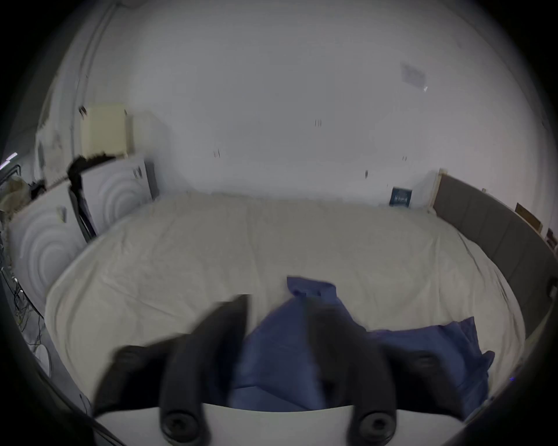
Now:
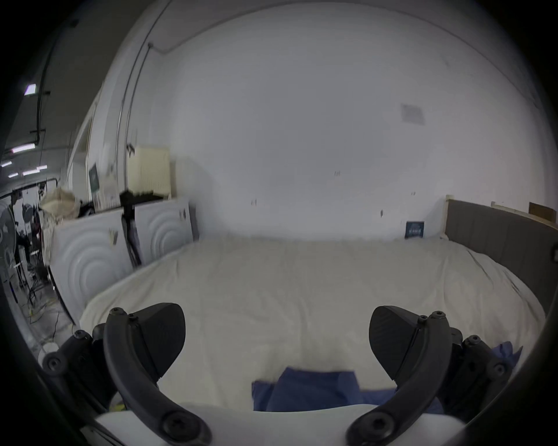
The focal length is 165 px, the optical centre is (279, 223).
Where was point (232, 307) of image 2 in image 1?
[172, 296]
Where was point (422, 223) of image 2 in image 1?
[409, 192]
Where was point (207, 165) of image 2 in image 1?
[165, 113]
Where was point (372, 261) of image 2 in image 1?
[354, 230]
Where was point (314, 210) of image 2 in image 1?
[287, 162]
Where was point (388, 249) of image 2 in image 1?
[372, 217]
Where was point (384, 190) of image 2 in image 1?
[373, 148]
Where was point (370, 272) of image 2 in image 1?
[351, 247]
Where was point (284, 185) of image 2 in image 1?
[252, 132]
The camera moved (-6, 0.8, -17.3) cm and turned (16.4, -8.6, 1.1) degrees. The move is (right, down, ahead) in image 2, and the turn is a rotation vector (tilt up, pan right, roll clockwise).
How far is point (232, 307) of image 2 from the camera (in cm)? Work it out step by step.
Match in image 1: (172, 296)
Lens distortion: too large to triangulate
Depth ~ 46.9 cm
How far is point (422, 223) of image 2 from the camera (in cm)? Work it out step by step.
Match in image 1: (409, 192)
Lens distortion: too large to triangulate
Depth ~ 97.5 cm
